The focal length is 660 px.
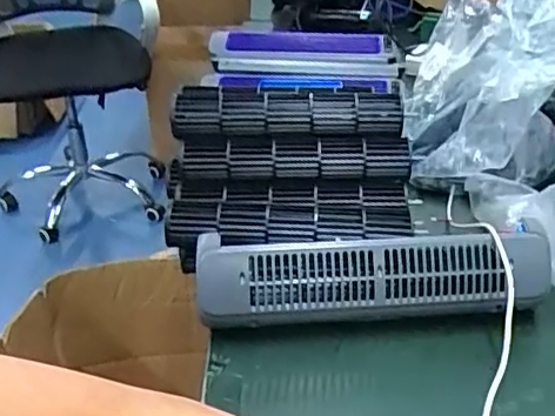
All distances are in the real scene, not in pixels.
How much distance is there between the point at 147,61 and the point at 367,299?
4.240 feet

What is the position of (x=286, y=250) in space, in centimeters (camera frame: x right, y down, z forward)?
(0.7, 3.5, 54.5)

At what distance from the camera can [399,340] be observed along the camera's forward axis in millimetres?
557

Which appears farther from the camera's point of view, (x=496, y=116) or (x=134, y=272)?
(x=134, y=272)

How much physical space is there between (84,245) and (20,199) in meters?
0.207

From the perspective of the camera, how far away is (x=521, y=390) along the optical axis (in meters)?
0.504

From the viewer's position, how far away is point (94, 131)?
5.991ft

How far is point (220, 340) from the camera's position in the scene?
558 mm

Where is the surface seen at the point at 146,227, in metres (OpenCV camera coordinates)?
(-0.355, 0.053, 1.818)

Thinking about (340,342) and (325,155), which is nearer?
(340,342)

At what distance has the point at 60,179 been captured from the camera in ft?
6.176

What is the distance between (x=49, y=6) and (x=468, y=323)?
5.212 feet

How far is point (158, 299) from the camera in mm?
980

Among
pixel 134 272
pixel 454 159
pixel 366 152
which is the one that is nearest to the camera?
pixel 366 152

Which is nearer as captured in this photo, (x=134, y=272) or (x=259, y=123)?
(x=259, y=123)

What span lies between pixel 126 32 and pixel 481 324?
143.0 centimetres

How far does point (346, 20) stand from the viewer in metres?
1.147

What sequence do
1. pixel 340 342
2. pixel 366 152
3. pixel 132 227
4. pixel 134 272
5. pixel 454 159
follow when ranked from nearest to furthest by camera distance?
pixel 340 342 < pixel 366 152 < pixel 454 159 < pixel 134 272 < pixel 132 227

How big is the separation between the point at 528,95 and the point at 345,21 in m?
0.539

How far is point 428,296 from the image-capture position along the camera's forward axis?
0.552 metres

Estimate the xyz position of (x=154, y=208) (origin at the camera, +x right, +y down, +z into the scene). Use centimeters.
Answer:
(-32.8, 0.2, 179.4)

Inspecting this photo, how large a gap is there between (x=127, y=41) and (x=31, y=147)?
0.460 metres

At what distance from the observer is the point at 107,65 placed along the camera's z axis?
1.656 m
